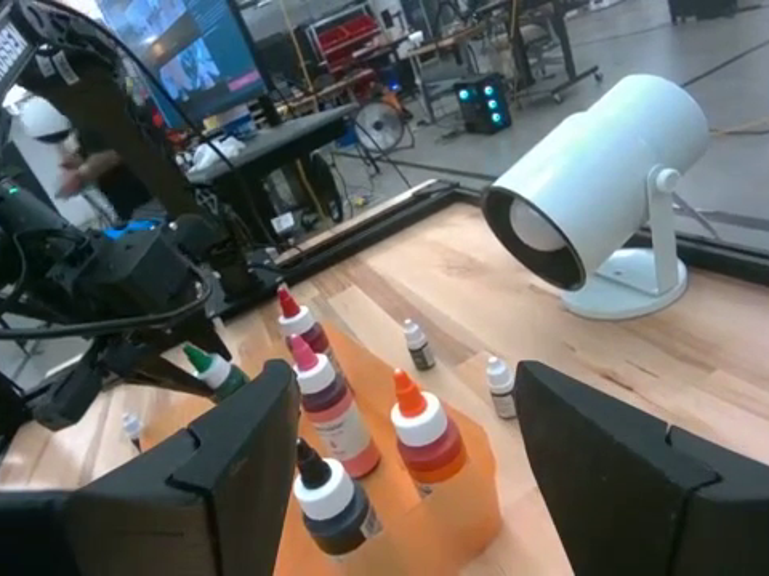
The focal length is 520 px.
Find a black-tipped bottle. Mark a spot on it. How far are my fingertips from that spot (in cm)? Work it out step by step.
Where the fingertips would meet: pixel (409, 380), depth ≈ 10.9 cm
Black-tipped bottle: pixel (342, 520), depth ≈ 25.3 cm
Forward = object depth − fingertip depth = 25.3 − 10.9 = 14.4 cm
Right of the fingertips ≈ -1.9 cm
Down from the fingertips ≈ 9.3 cm
Straight-line distance = √(forward² + right² + down²) = √(14.4² + (-1.9)² + 9.3²) = 17.2 cm
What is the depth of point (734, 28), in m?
3.911
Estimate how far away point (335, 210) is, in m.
2.019
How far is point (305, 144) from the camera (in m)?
1.347
